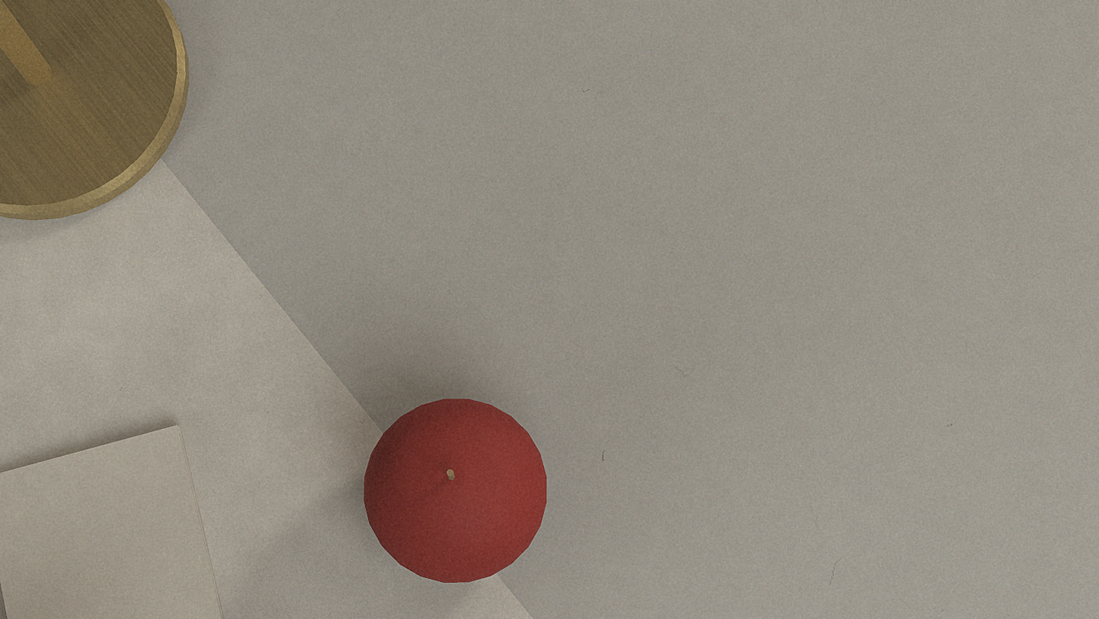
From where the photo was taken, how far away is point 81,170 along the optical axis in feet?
2.309

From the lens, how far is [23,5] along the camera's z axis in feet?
2.372

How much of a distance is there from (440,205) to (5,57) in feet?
0.658

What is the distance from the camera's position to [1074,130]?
2.383 ft

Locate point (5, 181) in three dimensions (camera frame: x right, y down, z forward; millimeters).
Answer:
(-232, -54, 702)

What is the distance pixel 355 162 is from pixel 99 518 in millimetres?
185

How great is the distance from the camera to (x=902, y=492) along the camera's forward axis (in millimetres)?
685

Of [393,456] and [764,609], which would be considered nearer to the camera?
[393,456]

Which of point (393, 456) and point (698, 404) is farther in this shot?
point (698, 404)

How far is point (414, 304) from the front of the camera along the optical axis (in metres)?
0.705

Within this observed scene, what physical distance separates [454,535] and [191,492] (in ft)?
0.411

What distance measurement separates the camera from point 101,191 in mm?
703

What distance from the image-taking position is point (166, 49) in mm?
718

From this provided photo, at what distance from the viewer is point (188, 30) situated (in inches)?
28.98

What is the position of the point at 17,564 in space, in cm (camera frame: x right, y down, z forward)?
(-21.5, 10.3, 66.7)

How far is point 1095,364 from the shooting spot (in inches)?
27.55

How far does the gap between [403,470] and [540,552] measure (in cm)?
8.5

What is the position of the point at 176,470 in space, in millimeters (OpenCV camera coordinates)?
(-153, 66, 677)

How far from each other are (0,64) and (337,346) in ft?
0.633

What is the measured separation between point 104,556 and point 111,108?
192mm

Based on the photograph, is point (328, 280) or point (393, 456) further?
point (328, 280)
